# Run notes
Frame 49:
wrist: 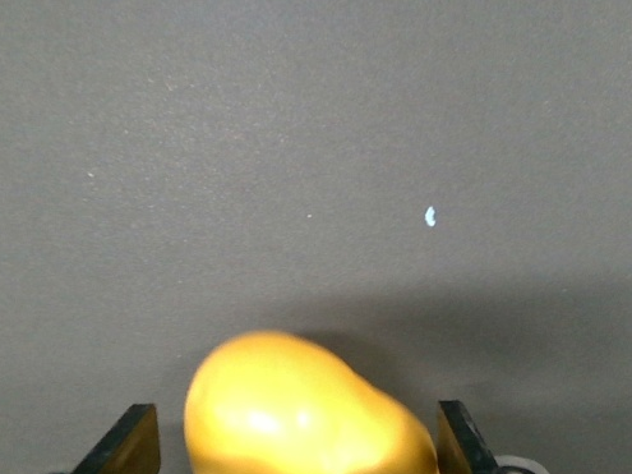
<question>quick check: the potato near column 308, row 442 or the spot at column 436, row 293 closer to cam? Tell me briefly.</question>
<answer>The potato near column 308, row 442, it seems.</answer>
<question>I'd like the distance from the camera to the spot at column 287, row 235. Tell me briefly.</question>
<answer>The depth is 181 mm.</answer>
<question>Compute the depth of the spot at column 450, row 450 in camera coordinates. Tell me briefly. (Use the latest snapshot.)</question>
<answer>The spot at column 450, row 450 sits about 131 mm away.</answer>
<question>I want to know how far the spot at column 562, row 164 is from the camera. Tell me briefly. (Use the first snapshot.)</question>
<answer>Approximately 175 mm.</answer>
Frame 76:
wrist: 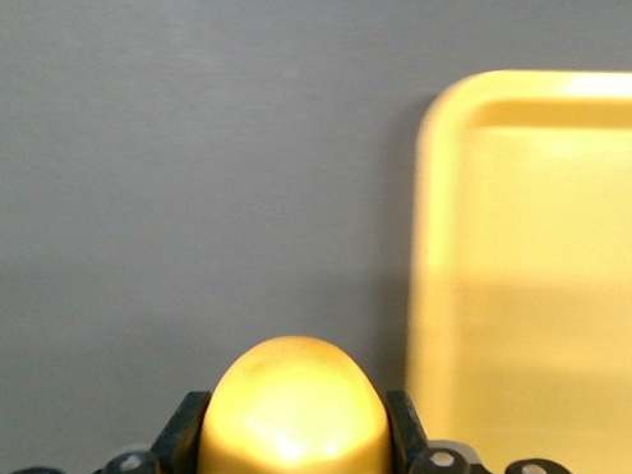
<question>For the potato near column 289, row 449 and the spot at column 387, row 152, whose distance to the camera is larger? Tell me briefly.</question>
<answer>The spot at column 387, row 152, I'd say.</answer>
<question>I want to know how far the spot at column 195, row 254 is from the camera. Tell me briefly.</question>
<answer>Estimated at 283 mm.</answer>
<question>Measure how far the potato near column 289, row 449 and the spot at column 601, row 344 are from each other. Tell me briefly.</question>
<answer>Somewhere around 228 mm.</answer>
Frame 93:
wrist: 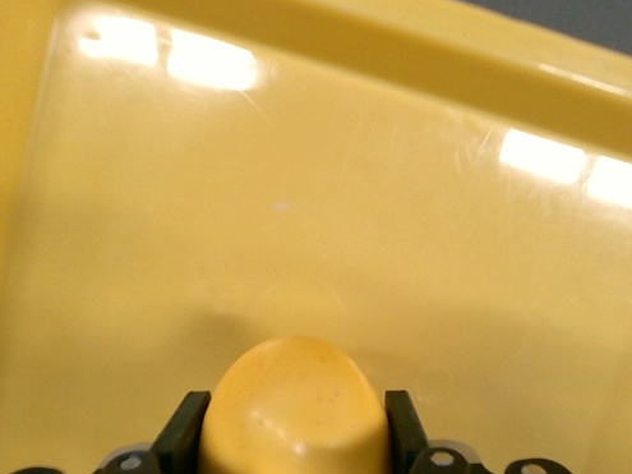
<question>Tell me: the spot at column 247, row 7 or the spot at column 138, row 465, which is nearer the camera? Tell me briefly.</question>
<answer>the spot at column 138, row 465</answer>
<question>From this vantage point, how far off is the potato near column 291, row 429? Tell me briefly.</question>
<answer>It's roughly 125 mm from the lens.</answer>
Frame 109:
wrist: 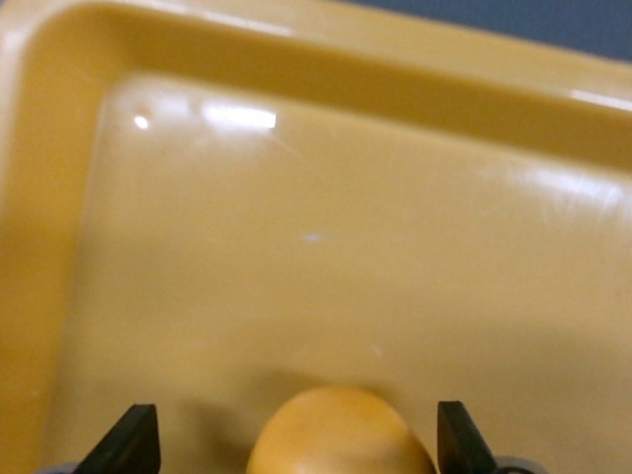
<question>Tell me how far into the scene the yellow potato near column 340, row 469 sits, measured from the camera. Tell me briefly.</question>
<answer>Roughly 128 mm.</answer>
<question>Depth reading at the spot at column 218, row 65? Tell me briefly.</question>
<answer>The spot at column 218, row 65 sits about 160 mm away.</answer>
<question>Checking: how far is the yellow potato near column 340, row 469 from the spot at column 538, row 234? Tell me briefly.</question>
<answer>Straight line: 101 mm.</answer>
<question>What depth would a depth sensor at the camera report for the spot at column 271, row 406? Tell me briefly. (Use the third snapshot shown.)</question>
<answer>130 mm or so.</answer>
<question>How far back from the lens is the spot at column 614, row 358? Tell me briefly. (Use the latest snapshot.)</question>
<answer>167 mm.</answer>
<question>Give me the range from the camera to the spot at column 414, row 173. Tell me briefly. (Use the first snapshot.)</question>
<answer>The spot at column 414, row 173 sits about 179 mm away.</answer>
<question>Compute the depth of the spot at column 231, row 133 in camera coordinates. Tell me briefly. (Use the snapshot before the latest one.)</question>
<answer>I'd say 186 mm.</answer>
